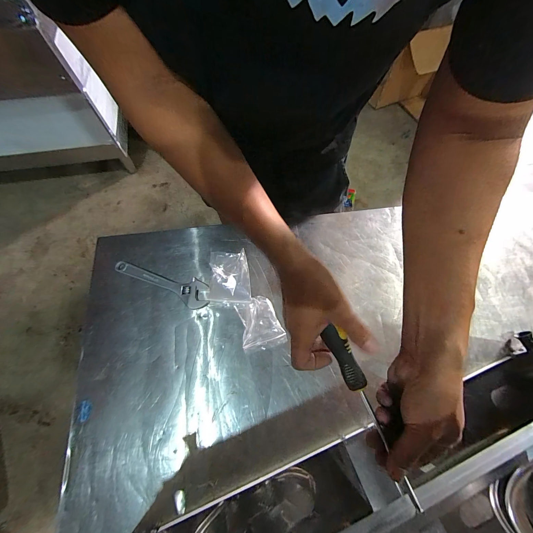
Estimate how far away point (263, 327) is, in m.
0.415
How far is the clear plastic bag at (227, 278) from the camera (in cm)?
46.0
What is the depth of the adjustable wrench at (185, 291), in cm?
45.2
